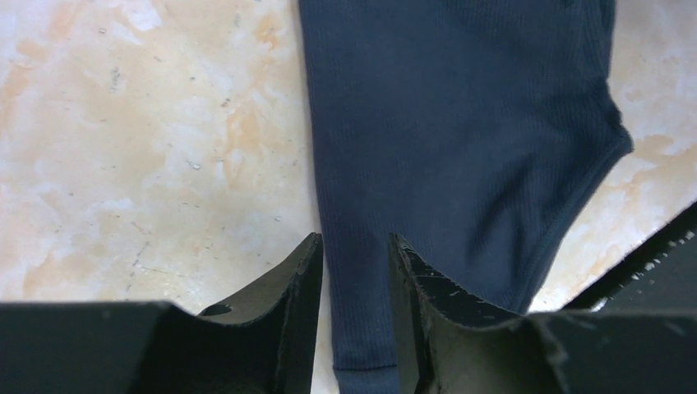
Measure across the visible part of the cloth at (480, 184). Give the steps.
True size: about 15.6 cm
Opposite edges: (318, 199), (606, 173)
Size in pixels = sqrt((606 - 318)^2 + (199 - 173)^2) = 289 px
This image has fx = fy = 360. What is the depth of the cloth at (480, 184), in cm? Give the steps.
Depth = focal length * true size / size in pixels = 360 * 15.6 / 289 = 19.4 cm
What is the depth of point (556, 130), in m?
0.188
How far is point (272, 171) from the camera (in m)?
0.172
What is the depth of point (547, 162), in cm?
18.8
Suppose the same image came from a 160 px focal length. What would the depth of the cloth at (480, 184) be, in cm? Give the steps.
Depth = focal length * true size / size in pixels = 160 * 15.6 / 289 = 8.6 cm
